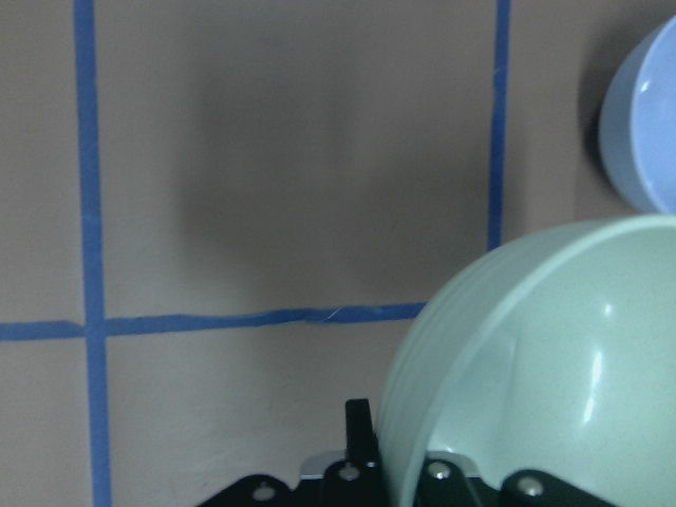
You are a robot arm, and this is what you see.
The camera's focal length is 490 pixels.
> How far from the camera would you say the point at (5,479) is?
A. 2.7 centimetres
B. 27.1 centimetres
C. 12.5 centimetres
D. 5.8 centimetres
B. 27.1 centimetres
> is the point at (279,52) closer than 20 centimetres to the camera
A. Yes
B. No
B. No
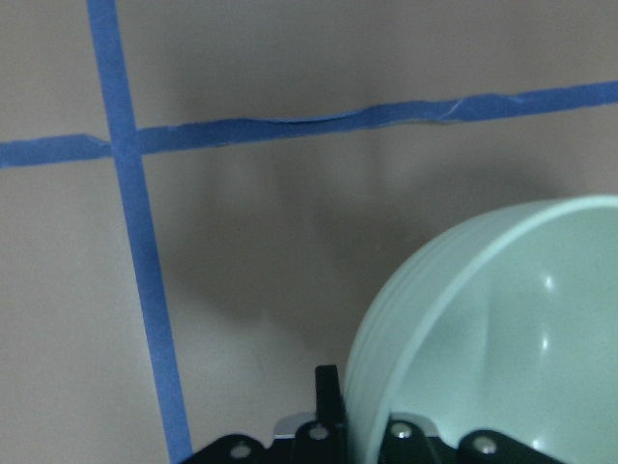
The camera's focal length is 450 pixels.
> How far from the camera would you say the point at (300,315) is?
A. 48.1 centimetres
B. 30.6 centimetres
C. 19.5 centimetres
C. 19.5 centimetres
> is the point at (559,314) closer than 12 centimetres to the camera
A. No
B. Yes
A. No
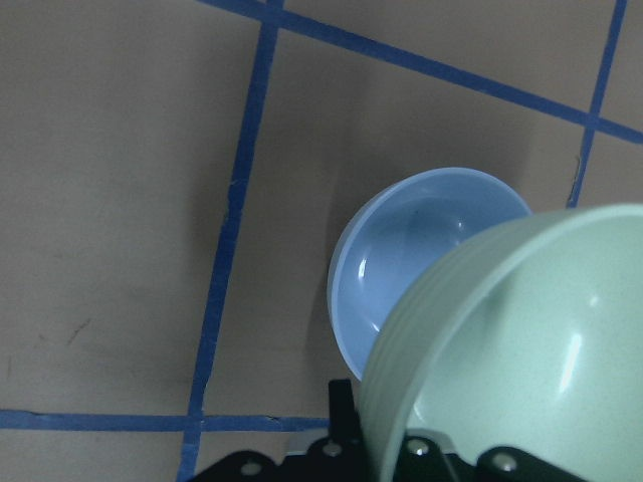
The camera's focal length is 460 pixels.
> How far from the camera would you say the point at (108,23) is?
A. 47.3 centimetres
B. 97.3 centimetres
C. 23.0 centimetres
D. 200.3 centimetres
C. 23.0 centimetres
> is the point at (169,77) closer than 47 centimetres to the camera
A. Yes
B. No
A. Yes
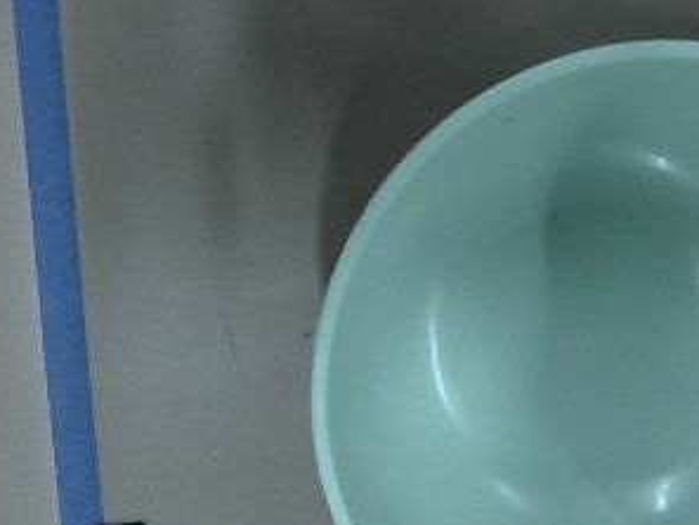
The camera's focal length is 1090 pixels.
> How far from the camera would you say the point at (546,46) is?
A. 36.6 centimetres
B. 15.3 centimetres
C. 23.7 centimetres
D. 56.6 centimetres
C. 23.7 centimetres
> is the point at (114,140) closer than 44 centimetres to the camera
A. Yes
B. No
A. Yes
